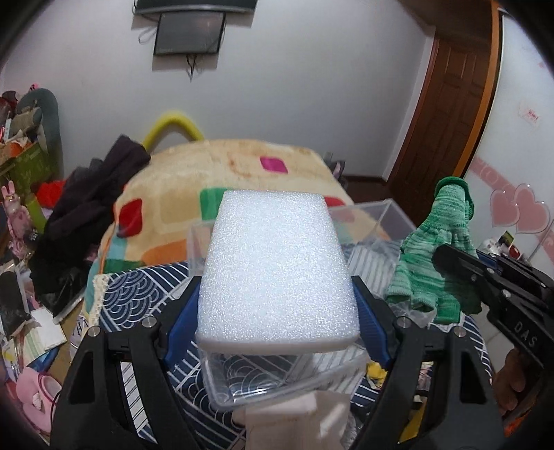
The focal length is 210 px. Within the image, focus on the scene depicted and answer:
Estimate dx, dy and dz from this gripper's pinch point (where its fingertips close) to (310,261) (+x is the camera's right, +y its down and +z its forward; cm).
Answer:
(1.8, -1.4, -1.6)

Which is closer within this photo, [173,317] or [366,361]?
[173,317]

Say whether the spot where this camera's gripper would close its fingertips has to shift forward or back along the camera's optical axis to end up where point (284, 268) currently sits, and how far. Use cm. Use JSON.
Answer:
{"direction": "back", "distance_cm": 2.1}

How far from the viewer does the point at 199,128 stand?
126.9 centimetres

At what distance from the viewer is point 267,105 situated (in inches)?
52.14

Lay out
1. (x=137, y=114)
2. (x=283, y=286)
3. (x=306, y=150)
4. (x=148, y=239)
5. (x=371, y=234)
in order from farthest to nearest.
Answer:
(x=137, y=114)
(x=306, y=150)
(x=148, y=239)
(x=371, y=234)
(x=283, y=286)

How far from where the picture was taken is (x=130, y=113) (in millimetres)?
988

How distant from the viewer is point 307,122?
4.977ft

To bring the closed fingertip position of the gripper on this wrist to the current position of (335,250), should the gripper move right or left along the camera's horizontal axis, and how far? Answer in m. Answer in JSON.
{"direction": "right", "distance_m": 0.034}

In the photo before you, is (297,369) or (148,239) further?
(148,239)

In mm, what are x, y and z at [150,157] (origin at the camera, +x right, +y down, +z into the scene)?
(-432, -223, 602)

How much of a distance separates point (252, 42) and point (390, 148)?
175.8 cm

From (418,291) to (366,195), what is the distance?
6.636 ft

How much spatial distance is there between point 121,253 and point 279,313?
1.459ft

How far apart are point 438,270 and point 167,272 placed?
274 millimetres

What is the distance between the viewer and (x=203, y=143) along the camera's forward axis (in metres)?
0.703

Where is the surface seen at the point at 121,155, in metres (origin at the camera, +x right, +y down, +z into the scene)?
(-0.535, -0.234, 0.558)

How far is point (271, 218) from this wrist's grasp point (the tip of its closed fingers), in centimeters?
3.9

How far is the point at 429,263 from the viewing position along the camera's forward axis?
0.128 meters

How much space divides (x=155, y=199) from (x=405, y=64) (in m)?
2.276

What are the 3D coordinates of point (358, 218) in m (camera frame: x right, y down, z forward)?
(0.104, -0.006, 0.262)

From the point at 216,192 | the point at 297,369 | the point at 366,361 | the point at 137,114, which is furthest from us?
the point at 137,114

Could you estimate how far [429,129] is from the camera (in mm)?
1515

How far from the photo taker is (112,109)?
906mm

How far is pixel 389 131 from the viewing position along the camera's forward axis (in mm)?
1827

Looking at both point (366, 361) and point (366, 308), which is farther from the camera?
point (366, 361)
